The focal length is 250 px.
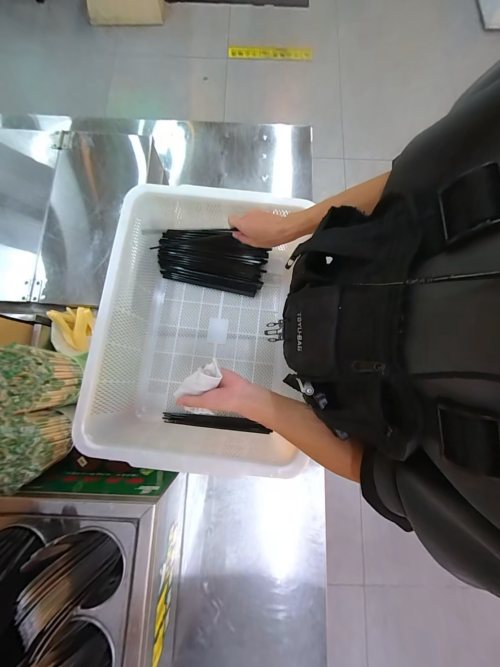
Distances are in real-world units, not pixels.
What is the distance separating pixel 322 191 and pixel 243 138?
1.13 m

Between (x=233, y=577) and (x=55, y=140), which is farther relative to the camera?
(x=55, y=140)

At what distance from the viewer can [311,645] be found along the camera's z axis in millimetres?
528

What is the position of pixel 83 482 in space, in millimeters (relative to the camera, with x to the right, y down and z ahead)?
(-291, 261, 445)

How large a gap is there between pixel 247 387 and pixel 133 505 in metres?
0.24

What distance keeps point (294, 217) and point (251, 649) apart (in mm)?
908

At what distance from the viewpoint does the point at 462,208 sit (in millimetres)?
186

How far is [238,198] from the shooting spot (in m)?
0.54

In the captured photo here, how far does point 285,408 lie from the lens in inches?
16.58

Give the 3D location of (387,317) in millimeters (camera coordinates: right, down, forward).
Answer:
(127, -15, 235)

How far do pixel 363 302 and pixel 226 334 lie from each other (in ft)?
1.38

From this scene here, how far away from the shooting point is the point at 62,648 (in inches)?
14.04

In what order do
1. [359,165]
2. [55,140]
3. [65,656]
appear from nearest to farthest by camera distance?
[65,656] → [55,140] → [359,165]

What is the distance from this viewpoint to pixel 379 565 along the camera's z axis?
1.21m

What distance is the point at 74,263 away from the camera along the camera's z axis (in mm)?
566

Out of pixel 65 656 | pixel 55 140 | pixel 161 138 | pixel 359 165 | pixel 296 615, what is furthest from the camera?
pixel 359 165

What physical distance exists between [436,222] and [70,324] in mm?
679

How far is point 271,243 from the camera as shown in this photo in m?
0.53

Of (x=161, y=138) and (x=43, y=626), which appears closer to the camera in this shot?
(x=43, y=626)

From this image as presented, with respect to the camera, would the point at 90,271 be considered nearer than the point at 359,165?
Yes

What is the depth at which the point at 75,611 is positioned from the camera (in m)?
0.35

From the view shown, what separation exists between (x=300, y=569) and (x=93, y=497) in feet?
1.51

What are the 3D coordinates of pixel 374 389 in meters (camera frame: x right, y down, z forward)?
(0.117, 0.052, 0.239)
